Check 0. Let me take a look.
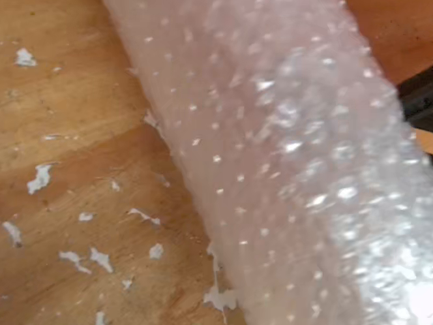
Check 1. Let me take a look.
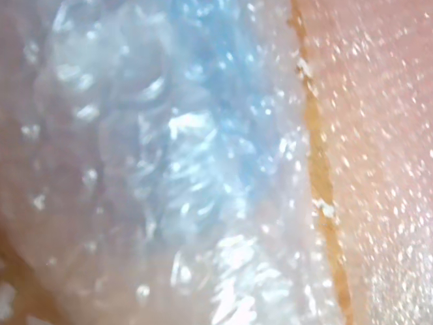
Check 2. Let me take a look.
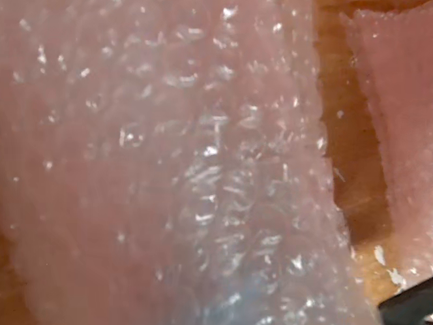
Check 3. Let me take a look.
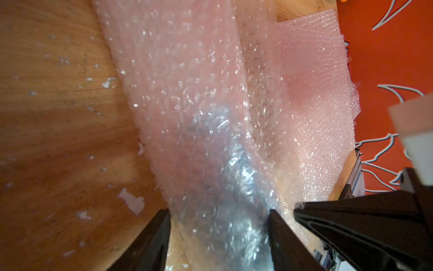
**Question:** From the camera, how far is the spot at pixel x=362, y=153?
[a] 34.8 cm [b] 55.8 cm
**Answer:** b

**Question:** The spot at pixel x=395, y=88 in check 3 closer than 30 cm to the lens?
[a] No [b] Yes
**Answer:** a

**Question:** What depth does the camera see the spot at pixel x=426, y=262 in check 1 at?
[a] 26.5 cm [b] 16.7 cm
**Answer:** a

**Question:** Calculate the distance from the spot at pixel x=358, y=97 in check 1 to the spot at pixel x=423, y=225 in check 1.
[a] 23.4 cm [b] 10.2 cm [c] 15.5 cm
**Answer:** b

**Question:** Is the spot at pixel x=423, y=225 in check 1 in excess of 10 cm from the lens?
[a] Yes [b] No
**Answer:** a

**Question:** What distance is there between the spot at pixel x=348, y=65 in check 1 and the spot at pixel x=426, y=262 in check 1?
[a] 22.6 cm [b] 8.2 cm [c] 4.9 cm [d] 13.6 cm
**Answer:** d

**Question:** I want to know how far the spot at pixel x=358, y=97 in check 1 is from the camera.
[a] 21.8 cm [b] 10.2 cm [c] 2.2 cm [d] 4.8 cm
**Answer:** a

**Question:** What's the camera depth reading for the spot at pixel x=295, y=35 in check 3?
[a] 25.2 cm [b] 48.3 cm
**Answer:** a

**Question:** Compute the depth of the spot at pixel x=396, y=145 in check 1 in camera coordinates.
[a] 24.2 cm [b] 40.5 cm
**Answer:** a

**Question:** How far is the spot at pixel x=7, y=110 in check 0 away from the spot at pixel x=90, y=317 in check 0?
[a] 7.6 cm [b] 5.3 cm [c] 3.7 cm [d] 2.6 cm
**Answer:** a

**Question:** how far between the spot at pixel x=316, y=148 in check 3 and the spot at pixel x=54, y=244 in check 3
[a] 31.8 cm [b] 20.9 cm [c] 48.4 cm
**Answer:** a

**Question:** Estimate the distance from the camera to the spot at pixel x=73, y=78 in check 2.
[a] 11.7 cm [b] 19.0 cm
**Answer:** a

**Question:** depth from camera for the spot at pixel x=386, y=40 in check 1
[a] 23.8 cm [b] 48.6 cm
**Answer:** a

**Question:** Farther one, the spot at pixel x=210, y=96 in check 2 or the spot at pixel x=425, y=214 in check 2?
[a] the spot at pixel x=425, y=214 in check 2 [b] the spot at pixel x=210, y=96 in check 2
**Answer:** a

